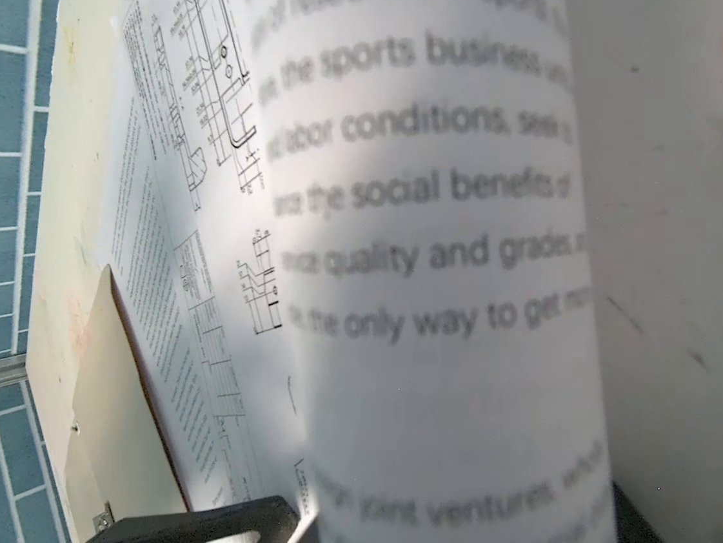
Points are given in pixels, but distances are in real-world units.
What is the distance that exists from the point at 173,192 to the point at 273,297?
0.098m

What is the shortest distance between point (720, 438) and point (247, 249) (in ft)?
0.573

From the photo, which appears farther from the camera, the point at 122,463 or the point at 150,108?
the point at 122,463

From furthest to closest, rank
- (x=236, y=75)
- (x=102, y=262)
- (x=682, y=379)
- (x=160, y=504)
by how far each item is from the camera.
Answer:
1. (x=102, y=262)
2. (x=160, y=504)
3. (x=236, y=75)
4. (x=682, y=379)

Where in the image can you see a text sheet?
(444,188)

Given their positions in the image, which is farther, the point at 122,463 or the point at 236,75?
the point at 122,463

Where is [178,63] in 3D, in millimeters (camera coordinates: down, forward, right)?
(-89, 222, -79)

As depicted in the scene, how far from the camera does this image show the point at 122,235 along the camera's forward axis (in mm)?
333

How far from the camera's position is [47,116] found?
1.590 feet

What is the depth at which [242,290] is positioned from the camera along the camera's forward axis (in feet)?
0.682

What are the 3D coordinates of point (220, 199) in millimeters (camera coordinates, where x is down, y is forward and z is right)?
(-30, 211, -58)

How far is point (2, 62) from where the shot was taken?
426 millimetres

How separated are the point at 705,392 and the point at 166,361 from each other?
29.1 cm

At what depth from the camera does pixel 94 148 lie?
0.354m

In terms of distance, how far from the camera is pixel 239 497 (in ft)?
0.797

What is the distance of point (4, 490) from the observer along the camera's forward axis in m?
0.822

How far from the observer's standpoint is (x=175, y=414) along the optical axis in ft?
0.986

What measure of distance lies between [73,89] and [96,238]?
0.333ft
